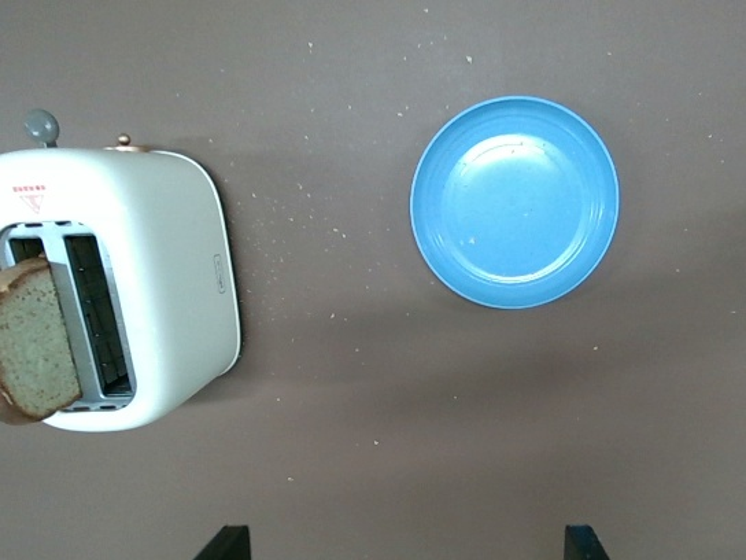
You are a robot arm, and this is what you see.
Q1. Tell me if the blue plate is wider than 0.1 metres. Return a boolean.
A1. True

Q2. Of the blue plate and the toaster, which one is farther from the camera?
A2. blue plate

